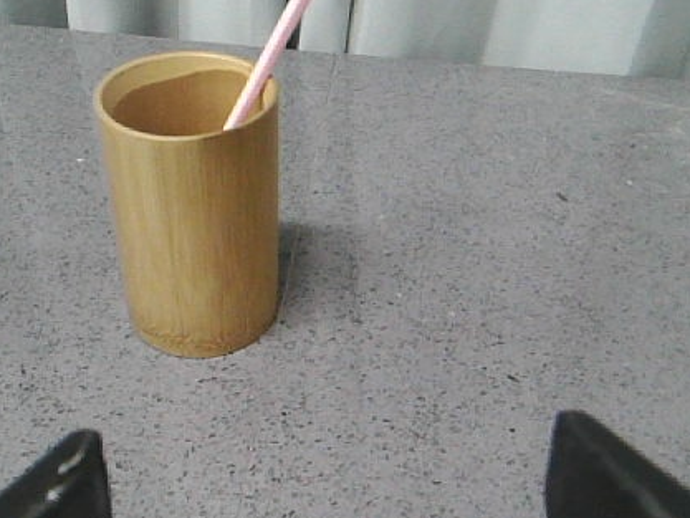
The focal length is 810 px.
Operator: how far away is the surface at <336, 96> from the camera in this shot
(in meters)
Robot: 0.634 m.
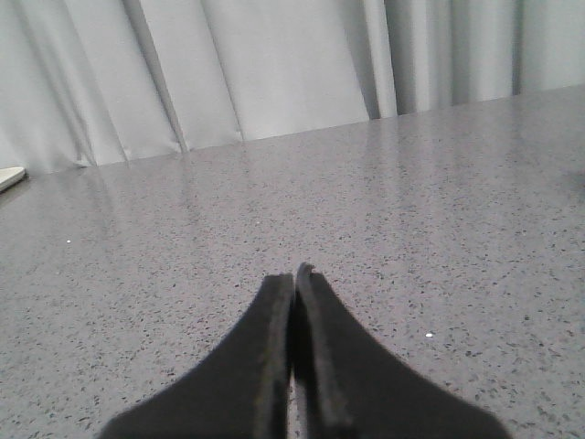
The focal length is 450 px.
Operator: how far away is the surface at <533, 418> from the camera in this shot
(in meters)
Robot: 0.178 m.
